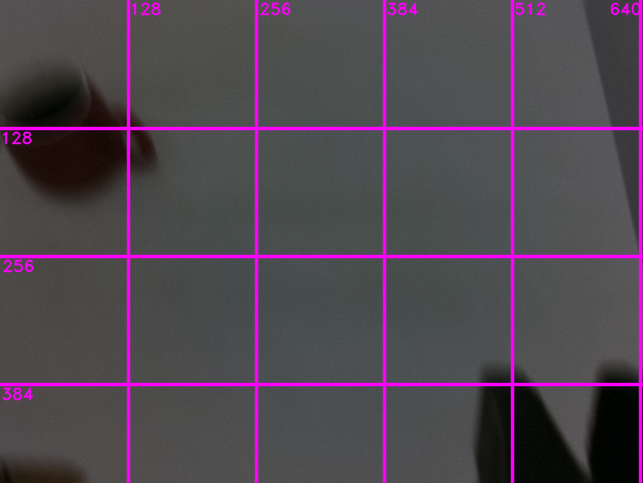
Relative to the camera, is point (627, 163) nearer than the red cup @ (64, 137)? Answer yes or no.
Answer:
No.
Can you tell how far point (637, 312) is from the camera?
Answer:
Roughly 510 mm.
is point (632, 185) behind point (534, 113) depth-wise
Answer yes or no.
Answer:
Yes.
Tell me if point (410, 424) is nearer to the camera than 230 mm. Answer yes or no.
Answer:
No.
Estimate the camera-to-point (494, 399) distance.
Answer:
Roughly 110 mm.
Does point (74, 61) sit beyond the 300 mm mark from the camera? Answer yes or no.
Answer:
Yes.
